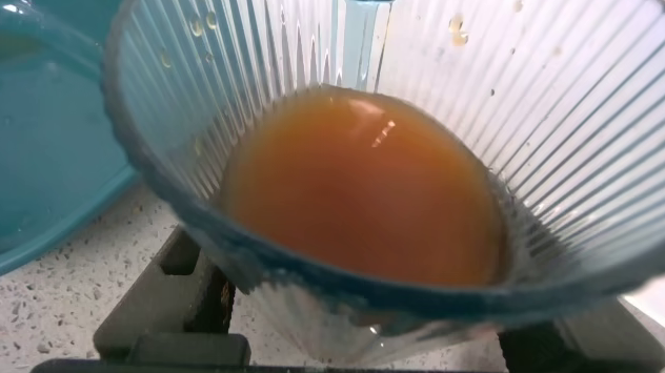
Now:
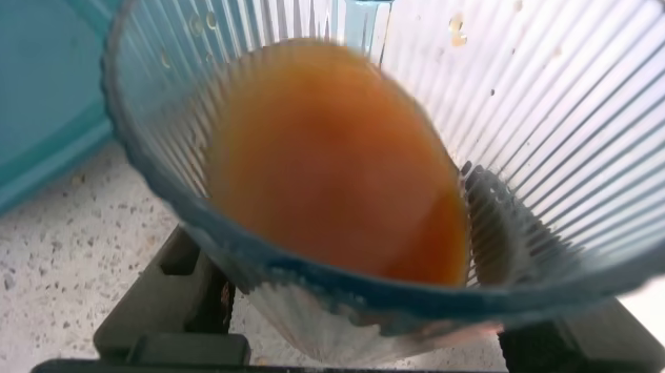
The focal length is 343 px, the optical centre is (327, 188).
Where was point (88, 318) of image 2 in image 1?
hidden
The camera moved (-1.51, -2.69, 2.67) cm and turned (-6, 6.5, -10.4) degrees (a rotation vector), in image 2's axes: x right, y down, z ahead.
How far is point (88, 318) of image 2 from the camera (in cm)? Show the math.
In image 1: hidden, so can't triangulate
Depth by eye ≈ 15.5 cm
